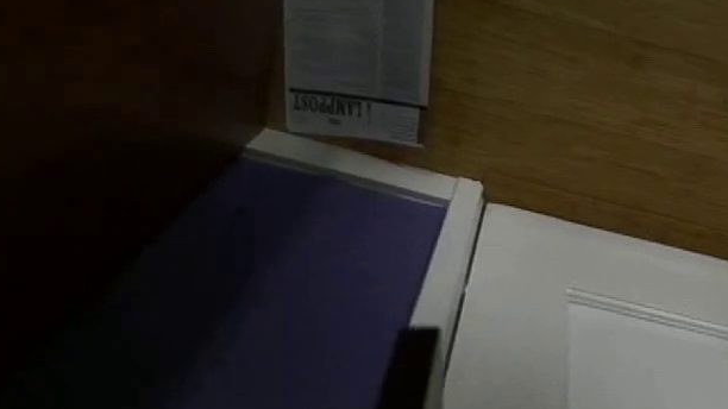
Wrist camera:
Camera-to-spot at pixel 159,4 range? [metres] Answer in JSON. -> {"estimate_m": 0.90}
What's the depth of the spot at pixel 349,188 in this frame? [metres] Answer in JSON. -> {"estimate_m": 1.27}
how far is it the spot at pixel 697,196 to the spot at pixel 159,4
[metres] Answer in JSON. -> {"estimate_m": 0.81}
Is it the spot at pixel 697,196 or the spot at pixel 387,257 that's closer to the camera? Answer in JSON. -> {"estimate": "spot at pixel 387,257"}
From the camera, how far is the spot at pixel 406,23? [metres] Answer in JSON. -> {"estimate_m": 1.28}
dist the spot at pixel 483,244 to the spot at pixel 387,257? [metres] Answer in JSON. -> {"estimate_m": 0.17}
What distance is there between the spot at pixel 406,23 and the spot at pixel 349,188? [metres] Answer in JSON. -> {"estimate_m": 0.25}
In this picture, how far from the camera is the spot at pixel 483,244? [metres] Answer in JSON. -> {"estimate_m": 1.20}
